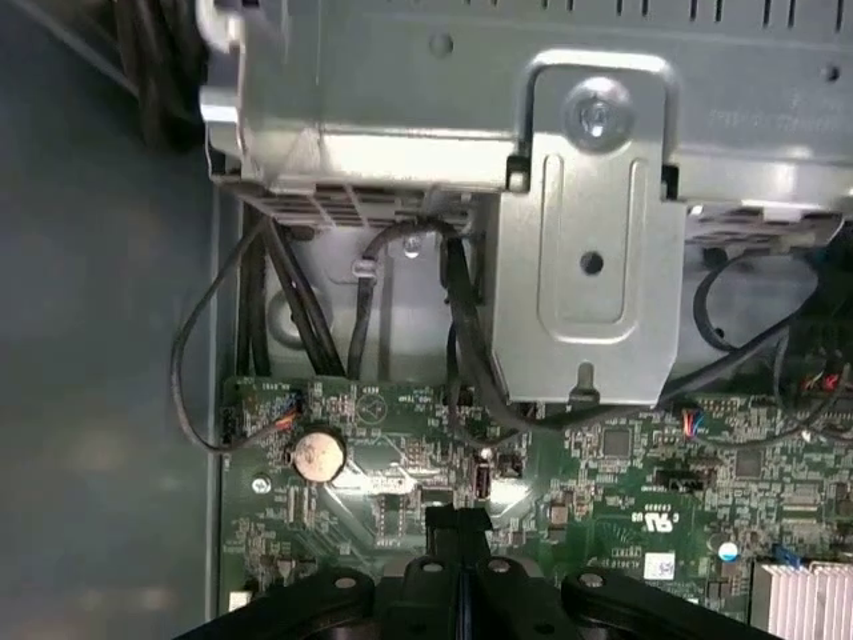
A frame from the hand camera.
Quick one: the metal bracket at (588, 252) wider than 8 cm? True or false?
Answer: False.
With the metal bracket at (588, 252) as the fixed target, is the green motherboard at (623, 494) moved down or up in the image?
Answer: Up.
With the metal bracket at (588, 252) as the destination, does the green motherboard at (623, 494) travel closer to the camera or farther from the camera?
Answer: Closer.
